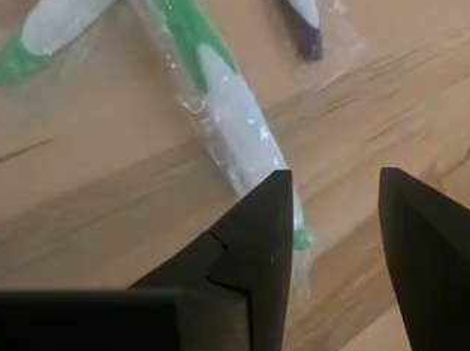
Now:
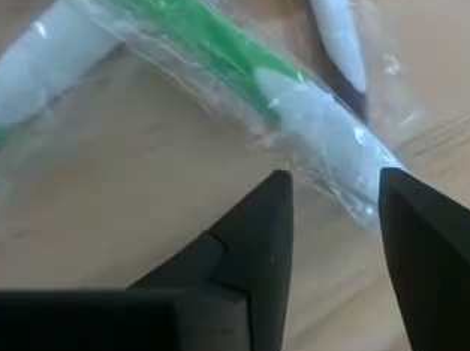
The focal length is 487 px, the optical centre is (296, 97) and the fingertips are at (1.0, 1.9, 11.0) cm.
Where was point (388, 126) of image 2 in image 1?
[339, 55]
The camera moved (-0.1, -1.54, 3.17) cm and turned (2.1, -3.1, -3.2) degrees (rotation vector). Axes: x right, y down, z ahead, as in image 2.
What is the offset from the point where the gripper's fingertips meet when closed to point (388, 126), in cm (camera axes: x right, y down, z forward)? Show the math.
In image 1: (339, 55)
Lens distortion: small
With the camera's turn undone = (339, 55) rotated by (-2.1, 3.1, 3.2) degrees = (367, 76)
Parallax in y = 76 − 126 = -50 px
Pixels from centre = 76 − 97 = -21 px
Depth = (focal length × move down − pixels from centre × move ahead) / parallax = (487 × (-1.54) − (-21) × 3.17) / (-50) = (-749.98 − (-66.57)) / (-50) = -683.41 / (-50) = 13.7 cm
Right of the camera = (x − centre x) × depth / focal length = (388 − 296) × 13.7 / 487 = 2.6 cm
Down from the camera = (y − centre y) × depth / focal length = (126 − 97) × 13.7 / 487 = 0.8 cm
Offset = (right, down, depth) − fingertips = (2.6, 0.8, 13.7) − (1.0, 1.9, 11.0) = (1.6, -1.1, 2.7) cm
Between the fingers? no
